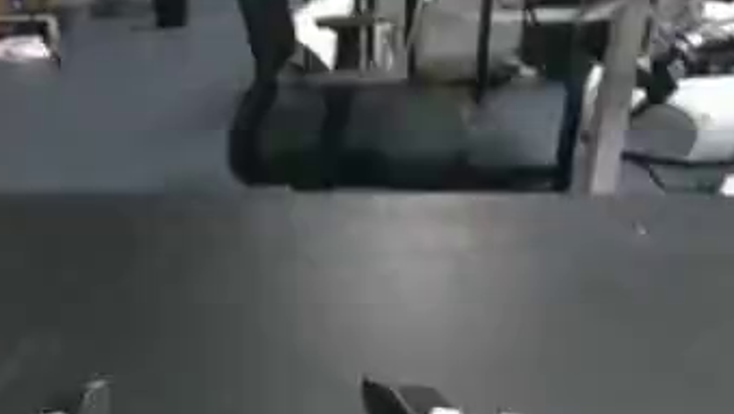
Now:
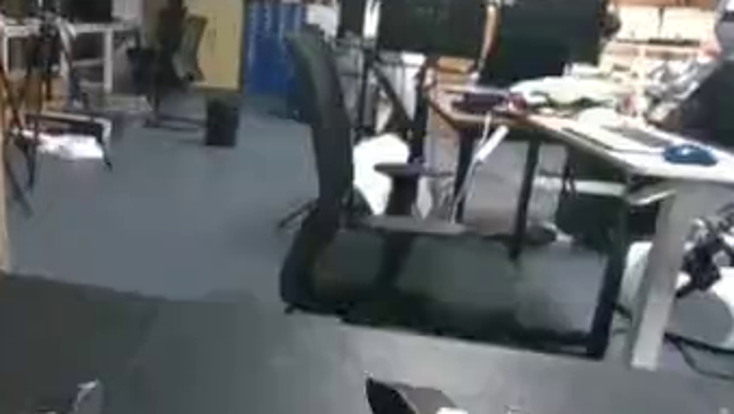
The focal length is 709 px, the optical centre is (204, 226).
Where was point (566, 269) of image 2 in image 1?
[531, 105]
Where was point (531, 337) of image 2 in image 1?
[497, 178]
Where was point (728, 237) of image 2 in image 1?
[683, 44]
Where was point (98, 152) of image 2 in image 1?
[45, 51]
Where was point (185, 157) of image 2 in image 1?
[136, 43]
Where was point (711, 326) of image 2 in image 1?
[677, 142]
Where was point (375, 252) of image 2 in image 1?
[317, 114]
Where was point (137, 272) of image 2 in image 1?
[96, 169]
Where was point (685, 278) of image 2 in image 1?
[640, 94]
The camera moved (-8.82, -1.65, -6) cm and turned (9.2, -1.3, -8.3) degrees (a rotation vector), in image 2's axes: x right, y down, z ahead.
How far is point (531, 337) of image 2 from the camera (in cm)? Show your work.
Match in image 1: (497, 178)
Lens distortion: small
With the camera's turn undone = (497, 178) rotated by (-9.2, 1.3, 8.3) degrees = (514, 337)
Shift in x = 514 - 531 = -17 px
Pixels from centre = 514 - 204 = 310 px
Depth = (focal length * move right - pixels from centre * move ahead) / shift = (709 * (-8.82) - 310 * (-6)) / (-17) = (-6253.38 - (-1860)) / (-17) = -4393.38 / (-17) = 258.4 cm
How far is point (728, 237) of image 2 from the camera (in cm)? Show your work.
Match in image 1: (683, 44)
Lens distortion: too large to triangulate
Depth: about 167.7 cm
